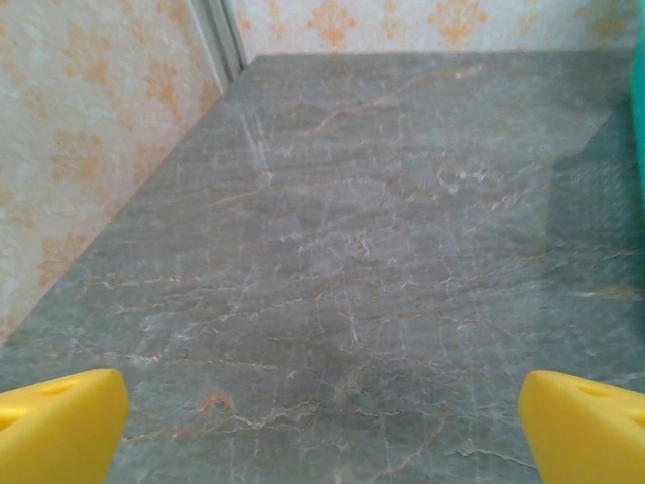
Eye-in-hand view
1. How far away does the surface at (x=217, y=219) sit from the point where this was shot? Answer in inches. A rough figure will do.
13 inches
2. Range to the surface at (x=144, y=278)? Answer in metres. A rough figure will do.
0.29 metres
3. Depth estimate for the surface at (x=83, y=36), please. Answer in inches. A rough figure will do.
14 inches
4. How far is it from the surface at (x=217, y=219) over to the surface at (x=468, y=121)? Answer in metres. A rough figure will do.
0.24 metres
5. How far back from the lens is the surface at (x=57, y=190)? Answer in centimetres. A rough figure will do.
34 centimetres
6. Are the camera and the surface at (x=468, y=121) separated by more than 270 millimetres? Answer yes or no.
yes
